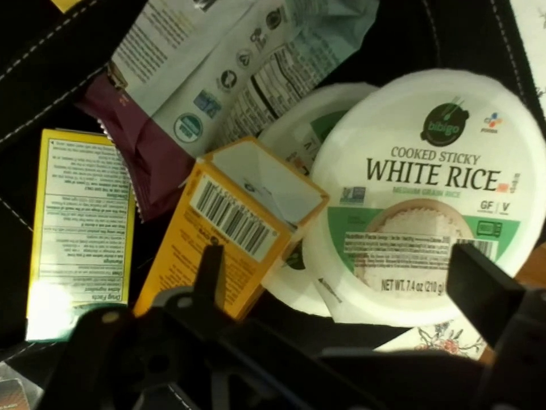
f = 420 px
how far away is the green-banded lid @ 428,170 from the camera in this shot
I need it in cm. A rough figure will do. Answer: About 21 cm.
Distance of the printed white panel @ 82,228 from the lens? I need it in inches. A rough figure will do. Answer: The depth is 8 in.
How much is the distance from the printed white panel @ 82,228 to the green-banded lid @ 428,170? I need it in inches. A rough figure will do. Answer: ~7 in
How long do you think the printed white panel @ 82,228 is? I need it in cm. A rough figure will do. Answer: around 8 cm
